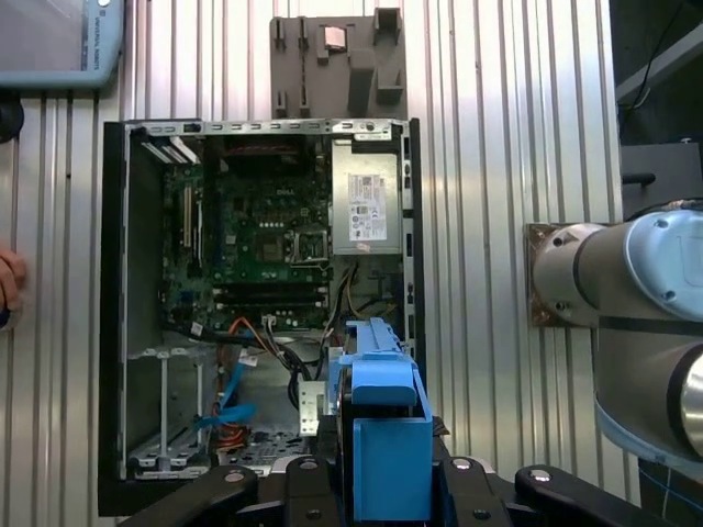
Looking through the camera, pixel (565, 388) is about 66 centimeters away.
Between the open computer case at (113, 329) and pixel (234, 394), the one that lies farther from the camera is pixel (234, 394).
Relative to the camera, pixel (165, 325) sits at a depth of 62 centimeters.
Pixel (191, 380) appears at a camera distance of 64 centimeters.
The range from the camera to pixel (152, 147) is 57 centimeters.
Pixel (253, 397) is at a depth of 65 centimeters.
